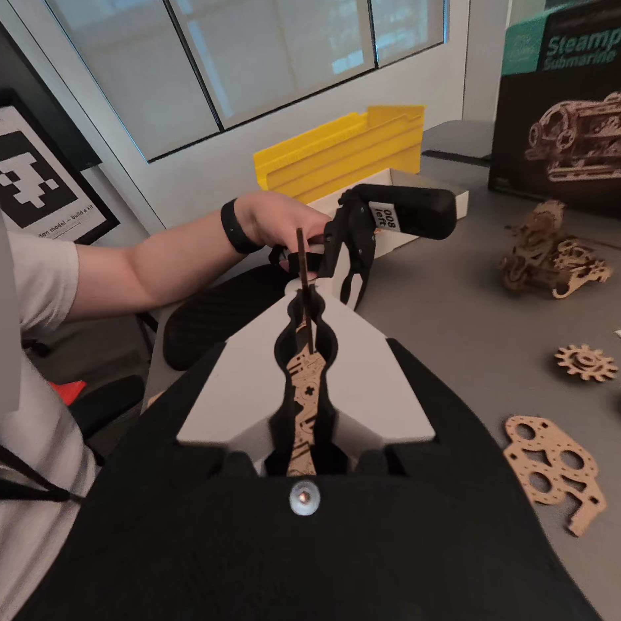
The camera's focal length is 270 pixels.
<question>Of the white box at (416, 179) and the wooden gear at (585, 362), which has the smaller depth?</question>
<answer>wooden gear</answer>
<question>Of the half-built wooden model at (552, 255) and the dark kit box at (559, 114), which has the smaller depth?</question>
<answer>half-built wooden model</answer>
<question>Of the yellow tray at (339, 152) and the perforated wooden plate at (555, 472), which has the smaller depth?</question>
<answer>perforated wooden plate</answer>
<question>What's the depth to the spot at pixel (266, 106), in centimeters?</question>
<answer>240.8</answer>
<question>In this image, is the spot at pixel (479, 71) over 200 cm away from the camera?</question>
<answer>Yes</answer>
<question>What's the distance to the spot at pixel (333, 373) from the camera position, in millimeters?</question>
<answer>82</answer>
